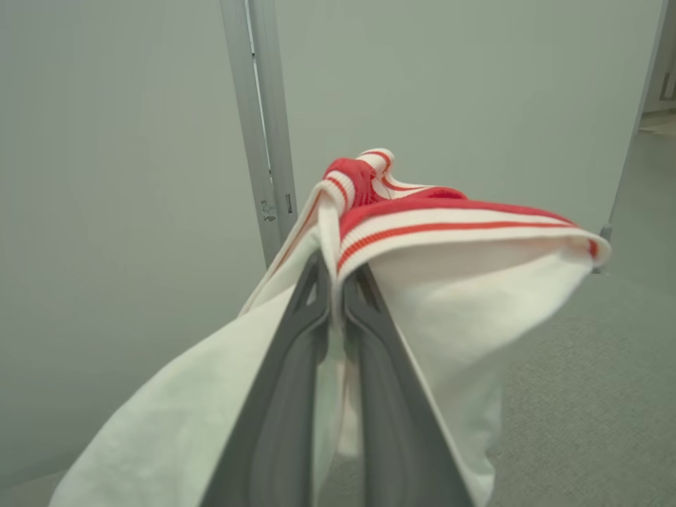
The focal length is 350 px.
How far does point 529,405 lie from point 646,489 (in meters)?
0.105

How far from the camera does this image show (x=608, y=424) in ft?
1.127

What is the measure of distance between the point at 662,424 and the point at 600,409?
0.059 m

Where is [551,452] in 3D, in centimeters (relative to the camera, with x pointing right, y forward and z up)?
(18.7, 30.6, -17.5)

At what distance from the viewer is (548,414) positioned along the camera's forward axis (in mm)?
348

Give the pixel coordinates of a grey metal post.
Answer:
(256, 127)

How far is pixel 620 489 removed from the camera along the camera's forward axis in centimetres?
28.4

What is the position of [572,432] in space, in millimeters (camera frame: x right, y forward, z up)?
(223, 331, -171)

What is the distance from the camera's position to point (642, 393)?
37.9 cm

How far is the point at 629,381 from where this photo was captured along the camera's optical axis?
0.392m

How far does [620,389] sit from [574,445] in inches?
4.68

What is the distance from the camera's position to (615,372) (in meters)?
0.404

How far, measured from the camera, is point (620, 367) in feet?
1.351

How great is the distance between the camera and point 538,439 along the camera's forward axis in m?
0.318

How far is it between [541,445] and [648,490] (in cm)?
8.8
